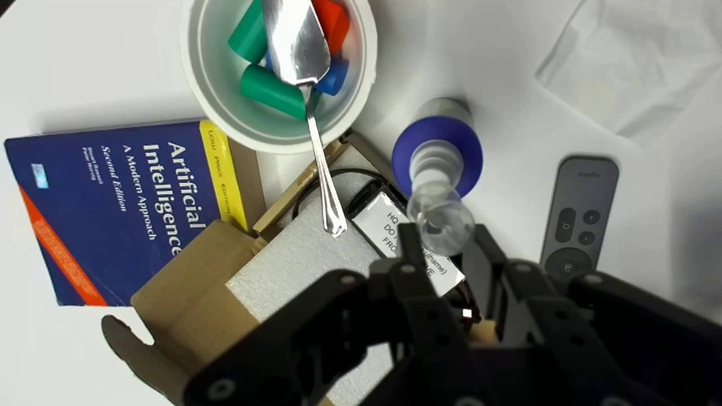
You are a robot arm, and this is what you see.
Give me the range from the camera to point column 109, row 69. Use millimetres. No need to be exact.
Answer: 405
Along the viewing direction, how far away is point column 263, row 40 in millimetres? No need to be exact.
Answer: 332
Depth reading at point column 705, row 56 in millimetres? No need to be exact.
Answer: 303
